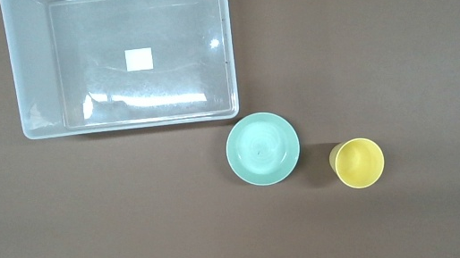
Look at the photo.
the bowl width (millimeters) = 123
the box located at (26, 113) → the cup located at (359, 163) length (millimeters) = 534
